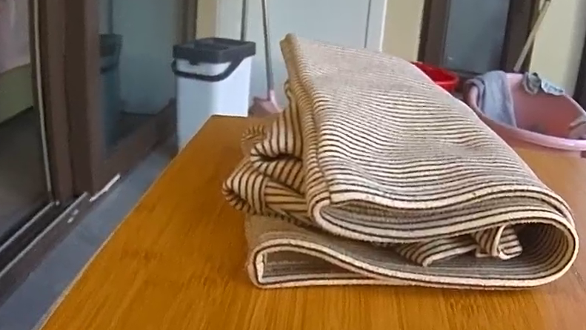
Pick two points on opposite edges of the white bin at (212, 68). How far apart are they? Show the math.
Actual size ≈ 22.5 cm
Edges: (176, 94), (250, 90)
Size in pixels = √((250 - 176)² + (94 - 90)²) = 74 px
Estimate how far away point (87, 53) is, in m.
1.196
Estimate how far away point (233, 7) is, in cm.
192.0
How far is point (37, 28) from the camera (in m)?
1.096
